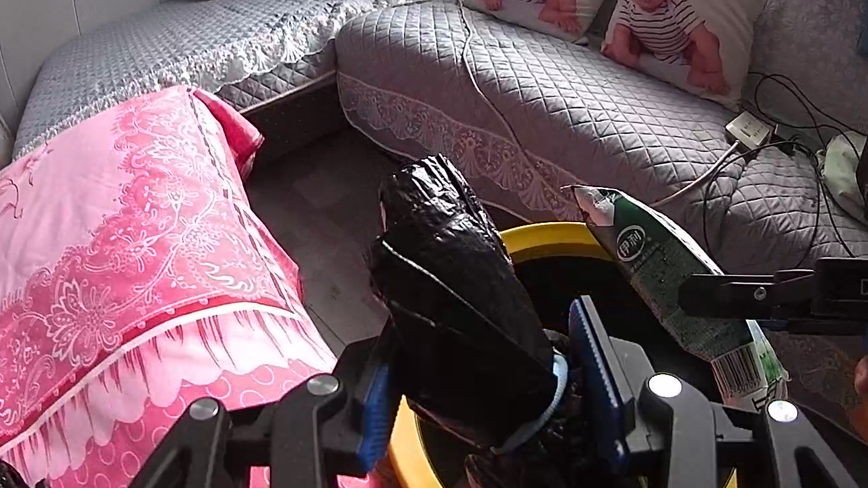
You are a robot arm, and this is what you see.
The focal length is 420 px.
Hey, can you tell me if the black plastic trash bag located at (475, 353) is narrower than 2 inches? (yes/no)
yes

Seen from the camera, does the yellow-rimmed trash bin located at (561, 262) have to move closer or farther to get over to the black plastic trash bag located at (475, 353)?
closer

